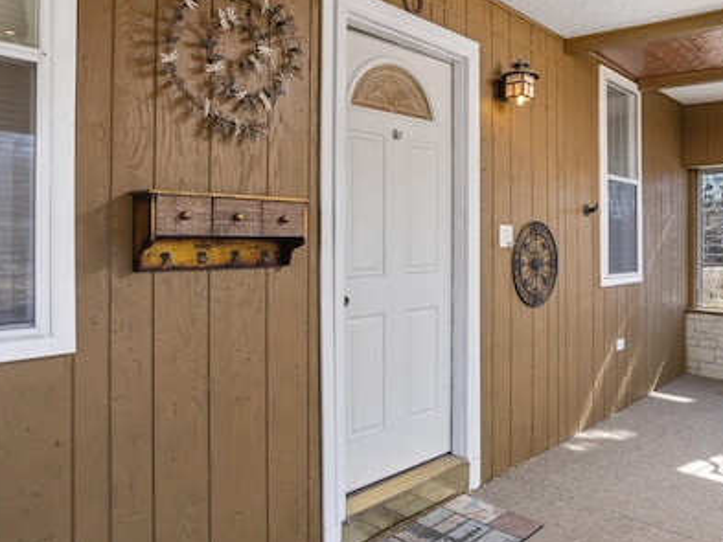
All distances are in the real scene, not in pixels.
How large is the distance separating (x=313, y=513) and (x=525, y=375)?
1.63m

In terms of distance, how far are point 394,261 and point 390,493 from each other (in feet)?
3.44

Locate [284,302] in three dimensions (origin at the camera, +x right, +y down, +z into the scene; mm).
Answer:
(-276, 115, 2357)

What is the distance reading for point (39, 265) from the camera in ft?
5.92

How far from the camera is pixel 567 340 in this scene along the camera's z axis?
3.93 m

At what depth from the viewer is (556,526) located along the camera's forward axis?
2.77 metres

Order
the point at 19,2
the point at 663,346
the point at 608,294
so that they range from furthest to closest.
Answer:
the point at 663,346
the point at 608,294
the point at 19,2

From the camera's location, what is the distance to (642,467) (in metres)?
3.43

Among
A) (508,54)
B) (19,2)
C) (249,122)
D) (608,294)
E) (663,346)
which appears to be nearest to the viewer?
(19,2)

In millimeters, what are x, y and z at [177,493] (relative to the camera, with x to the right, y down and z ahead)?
(-580, 712, 2080)

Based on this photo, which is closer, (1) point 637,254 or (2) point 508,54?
(2) point 508,54

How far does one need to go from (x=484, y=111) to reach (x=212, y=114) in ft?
5.46

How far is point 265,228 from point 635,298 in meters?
3.56

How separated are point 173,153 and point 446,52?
1.59 meters

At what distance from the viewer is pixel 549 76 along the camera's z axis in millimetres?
3775

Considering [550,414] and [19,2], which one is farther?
[550,414]

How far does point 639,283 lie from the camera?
15.7 feet

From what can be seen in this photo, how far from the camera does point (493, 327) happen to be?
3350 millimetres

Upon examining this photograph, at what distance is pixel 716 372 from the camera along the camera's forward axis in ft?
17.9

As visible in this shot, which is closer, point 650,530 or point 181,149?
point 181,149

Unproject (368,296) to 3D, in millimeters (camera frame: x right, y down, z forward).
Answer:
(40, 116, 2852)

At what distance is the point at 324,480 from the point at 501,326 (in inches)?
54.9

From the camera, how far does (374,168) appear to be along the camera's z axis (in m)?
2.84
